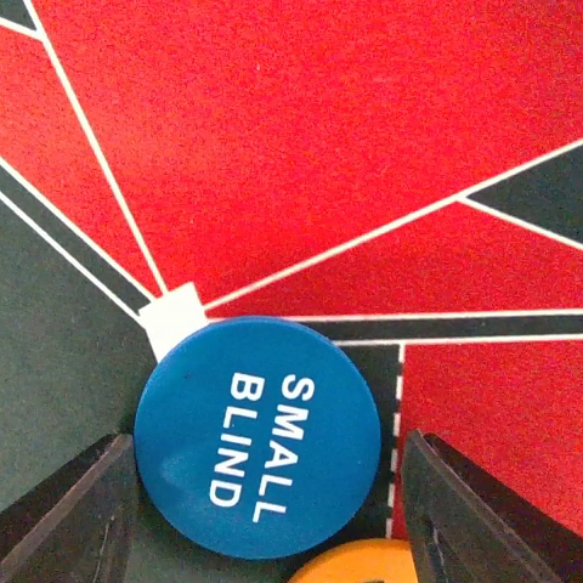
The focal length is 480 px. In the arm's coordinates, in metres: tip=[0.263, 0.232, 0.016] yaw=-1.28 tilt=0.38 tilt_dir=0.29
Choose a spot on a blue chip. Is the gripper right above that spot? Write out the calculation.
Blue chip: pixel (258, 428)
Spot straight below the gripper: (270, 462)
Error right in the picture ~ -0.002 m
Error up in the picture ~ 0.009 m
Picture right, in the arm's axes = (cos(yaw), sin(yaw)) = (cos(-1.28), sin(-1.28)) = (0.287, -0.958)
Picture up, in the arm's axes = (-sin(yaw), cos(yaw)) = (0.958, 0.287)
Move = error right * picture right + error up * picture up = -0.002 * (0.287, -0.958) + 0.009 * (0.958, 0.287) = (0.008, 0.004) m
Goal = tip + move = (0.263, 0.232) + (0.008, 0.004) = (0.271, 0.236) m
Length of the move = sqrt(0.008**2 + 0.004**2) = 0.009 m
Lined up (within 0.02 m)? 0.009 < 0.02, so yes
